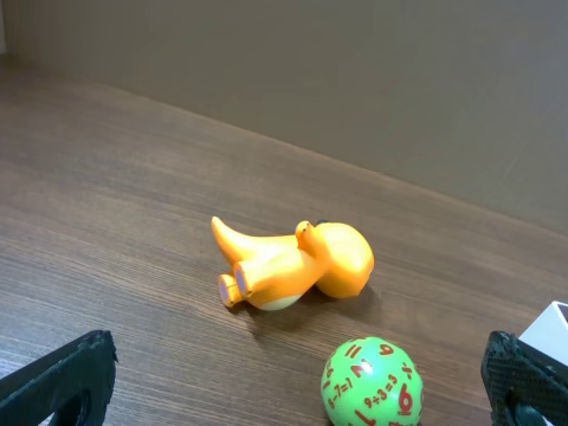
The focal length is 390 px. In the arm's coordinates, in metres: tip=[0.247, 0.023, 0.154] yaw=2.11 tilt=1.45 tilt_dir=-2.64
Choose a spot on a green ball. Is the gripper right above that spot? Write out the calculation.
Green ball: pixel (373, 395)
Going straight down, the gripper lands: below the picture
Error right in the picture ≈ 0.077 m
Error up in the picture ≈ 0.067 m
Picture right, in the arm's axes = (cos(yaw), sin(yaw)) = (cos(2.11), sin(2.11)) = (-0.513, 0.858)
Picture up, in the arm's axes = (-sin(yaw), cos(yaw)) = (-0.858, -0.513)
Move = error right · picture right + error up · picture up = 0.077 · (-0.513, 0.858) + 0.067 · (-0.858, -0.513) = (-0.097, 0.032) m
Target = tip + move = (0.247, 0.023) + (-0.097, 0.032) = (0.150, 0.055) m
Length of the move = √((-0.097)² + 0.032²) = 0.102 m
Lined up (within 0.02 m)? 0.102 ≥ 0.02, so no
